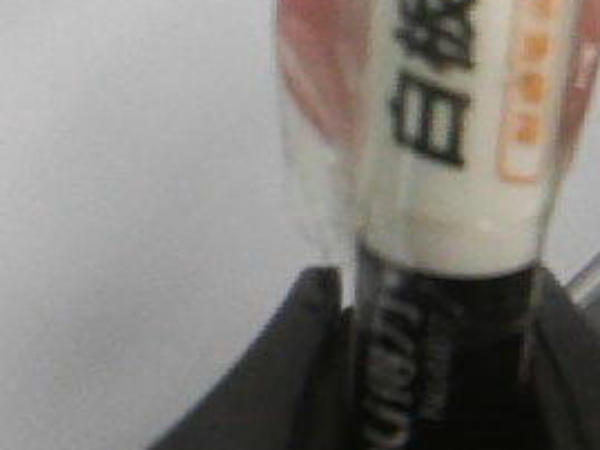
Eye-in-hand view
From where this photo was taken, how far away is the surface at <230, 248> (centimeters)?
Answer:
32.2cm
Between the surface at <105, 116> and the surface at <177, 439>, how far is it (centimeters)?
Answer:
20.0cm
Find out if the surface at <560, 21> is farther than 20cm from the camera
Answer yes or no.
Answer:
no
